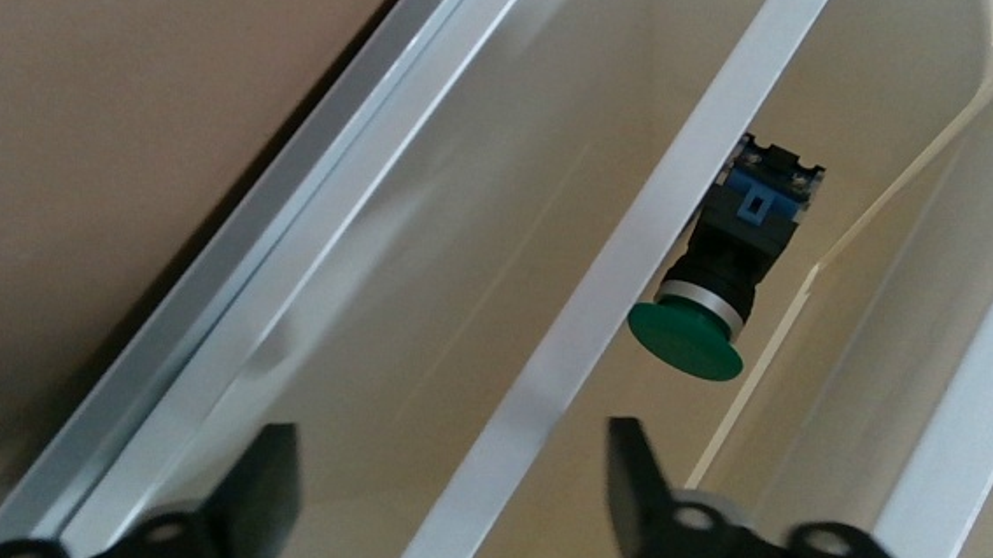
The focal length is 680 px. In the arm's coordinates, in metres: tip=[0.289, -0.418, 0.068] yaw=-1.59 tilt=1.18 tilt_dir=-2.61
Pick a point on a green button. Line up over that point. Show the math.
Green button: pixel (690, 338)
Going straight down, the gripper lands at: (330, 345)
Error right in the picture: about 0.075 m
Error up in the picture: about -0.033 m
Picture right, in the arm's axes = (cos(yaw), sin(yaw)) = (cos(-1.59), sin(-1.59)) = (-0.019, -1.000)
Picture up, in the arm's axes = (-sin(yaw), cos(yaw)) = (1.000, -0.019)
Move = error right * picture right + error up * picture up = 0.075 * (-0.019, -1.000) + (-0.033) * (1.000, -0.019) = (-0.034, -0.074) m
Target = tip + move = (0.289, -0.418) + (-0.034, -0.074) = (0.255, -0.492) m
Length of the move = sqrt((-0.034)^2 + (-0.074)^2) = 0.081 m
Lined up before the move (within 0.02 m)? 0.081 >= 0.02, so no
